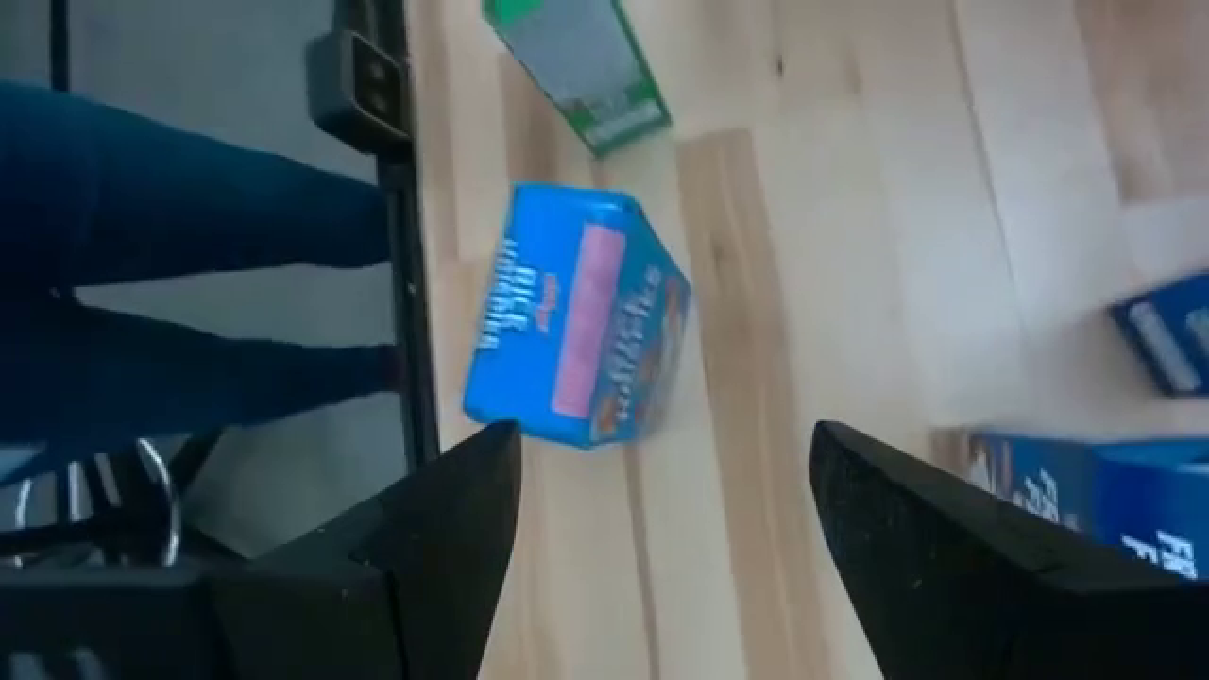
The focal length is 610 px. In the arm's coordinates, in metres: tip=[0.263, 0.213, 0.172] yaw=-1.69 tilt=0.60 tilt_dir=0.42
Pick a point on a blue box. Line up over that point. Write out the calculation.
Blue box: pixel (1160, 318)
Where the gripper would land: (762, 440)
Error right in the image: about 0.141 m
Error up in the image: about 0.044 m
Image right, in the arm's axes = (cos(yaw), sin(yaw)) = (cos(-1.69), sin(-1.69)) = (-0.119, -0.993)
Image up, in the arm's axes = (-sin(yaw), cos(yaw)) = (0.993, -0.119)
Move = error right * image right + error up * image up = 0.141 * (-0.119, -0.993) + 0.044 * (0.993, -0.119) = (0.027, -0.145) m
Target = tip + move = (0.263, 0.213) + (0.027, -0.145) = (0.290, 0.068) m
Distance to move = sqrt(0.027^2 + (-0.145)^2) = 0.147 m
Lined up before moving (within 0.02 m)? 0.147 >= 0.02, so no
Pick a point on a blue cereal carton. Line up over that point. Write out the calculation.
Blue cereal carton: pixel (586, 310)
Where the gripper would land: (762, 440)
Error right in the image: about -0.034 m
Error up in the image: about 0.036 m
Image right, in the arm's axes = (cos(yaw), sin(yaw)) = (cos(-1.69), sin(-1.69)) = (-0.119, -0.993)
Image up, in the arm's axes = (-sin(yaw), cos(yaw)) = (0.993, -0.119)
Move = error right * image right + error up * image up = -0.034 * (-0.119, -0.993) + 0.036 * (0.993, -0.119) = (0.040, 0.029) m
Target = tip + move = (0.263, 0.213) + (0.040, 0.029) = (0.303, 0.242) m
Distance to move = sqrt(0.040^2 + 0.029^2) = 0.049 m
Lined up before moving (within 0.02 m)? 0.049 >= 0.02, so no
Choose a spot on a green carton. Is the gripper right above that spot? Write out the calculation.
Green carton: pixel (569, 36)
Where the gripper would land: (762, 440)
Error right in the image: about -0.052 m
Error up in the image: about 0.142 m
Image right, in the arm's axes = (cos(yaw), sin(yaw)) = (cos(-1.69), sin(-1.69)) = (-0.119, -0.993)
Image up, in the arm's axes = (-sin(yaw), cos(yaw)) = (0.993, -0.119)
Move = error right * image right + error up * image up = -0.052 * (-0.119, -0.993) + 0.142 * (0.993, -0.119) = (0.147, 0.035) m
Target = tip + move = (0.263, 0.213) + (0.147, 0.035) = (0.410, 0.248) m
Distance to move = sqrt(0.147^2 + 0.035^2) = 0.151 m
Lined up (within 0.02 m)? 0.151 >= 0.02, so no
